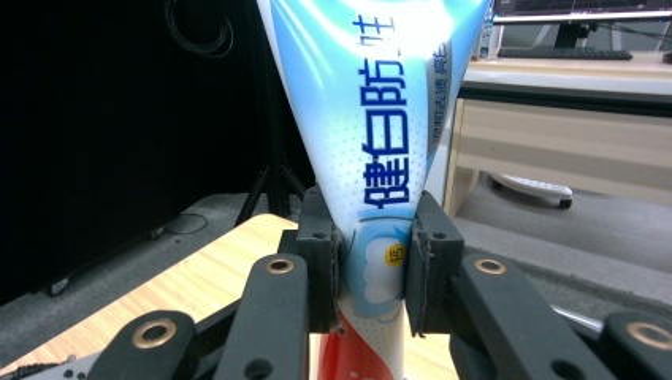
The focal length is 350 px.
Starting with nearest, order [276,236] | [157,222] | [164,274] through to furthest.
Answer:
1. [164,274]
2. [276,236]
3. [157,222]

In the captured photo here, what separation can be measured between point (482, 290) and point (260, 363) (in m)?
0.040

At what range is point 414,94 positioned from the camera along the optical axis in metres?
0.076

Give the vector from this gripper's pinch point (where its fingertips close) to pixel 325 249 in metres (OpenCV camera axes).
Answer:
(-0.011, 0.007, -0.037)

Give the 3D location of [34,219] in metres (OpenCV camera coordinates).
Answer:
(-0.954, 0.094, 1.082)

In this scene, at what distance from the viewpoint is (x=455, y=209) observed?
1.645 metres

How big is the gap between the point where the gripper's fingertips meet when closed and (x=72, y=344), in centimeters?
41.7

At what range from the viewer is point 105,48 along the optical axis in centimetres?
112.0

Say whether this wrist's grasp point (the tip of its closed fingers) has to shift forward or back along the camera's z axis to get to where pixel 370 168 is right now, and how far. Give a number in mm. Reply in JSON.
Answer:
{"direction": "back", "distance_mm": 34}

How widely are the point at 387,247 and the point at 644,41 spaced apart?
2.032m

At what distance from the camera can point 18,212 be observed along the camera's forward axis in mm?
1044

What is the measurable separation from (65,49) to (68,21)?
0.084 metres

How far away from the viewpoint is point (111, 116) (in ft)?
3.909

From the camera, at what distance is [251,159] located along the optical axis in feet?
5.931

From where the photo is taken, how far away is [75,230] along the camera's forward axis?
119.9 cm

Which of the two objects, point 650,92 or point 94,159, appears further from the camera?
point 94,159

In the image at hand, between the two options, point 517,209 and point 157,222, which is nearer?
point 157,222

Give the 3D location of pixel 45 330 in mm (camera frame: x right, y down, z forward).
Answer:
(-952, 461, 1122)

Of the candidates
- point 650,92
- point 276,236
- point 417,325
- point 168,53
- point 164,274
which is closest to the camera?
point 417,325

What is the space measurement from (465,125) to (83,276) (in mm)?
1630

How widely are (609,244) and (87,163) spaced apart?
2.024 metres

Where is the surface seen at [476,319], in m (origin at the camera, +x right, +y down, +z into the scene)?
(0.026, 0.024, 0.062)

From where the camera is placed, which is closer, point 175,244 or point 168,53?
point 168,53

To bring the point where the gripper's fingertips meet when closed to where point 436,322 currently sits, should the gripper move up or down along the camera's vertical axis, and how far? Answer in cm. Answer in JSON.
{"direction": "down", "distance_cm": 2.4}

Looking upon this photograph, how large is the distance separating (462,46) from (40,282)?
152.6cm

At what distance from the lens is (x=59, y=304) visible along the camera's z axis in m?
1.219

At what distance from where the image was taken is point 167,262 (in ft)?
4.698
